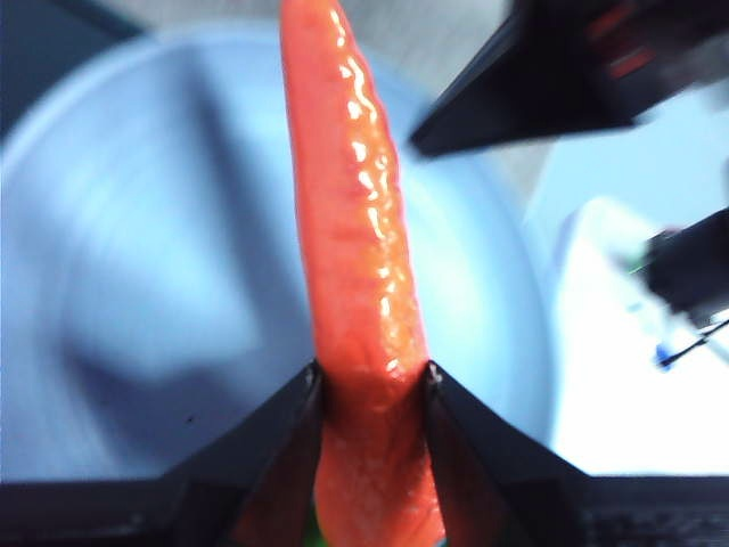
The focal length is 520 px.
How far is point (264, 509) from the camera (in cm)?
8.4
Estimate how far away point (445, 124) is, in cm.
16.7
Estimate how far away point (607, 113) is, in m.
0.167
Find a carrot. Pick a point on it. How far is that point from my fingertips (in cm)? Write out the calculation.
Where the fingertips would meet: pixel (372, 378), depth ≈ 13.3 cm
Carrot: pixel (376, 487), depth ≈ 13.1 cm
Forward = object depth - fingertip depth = 13.1 - 13.3 = -0.2 cm
Right of the fingertips ≈ 0.1 cm
Down from the fingertips ≈ 2.7 cm
Total distance = √(forward² + right² + down²) = √((-0.2)² + 0.1² + 2.7²) = 2.7 cm
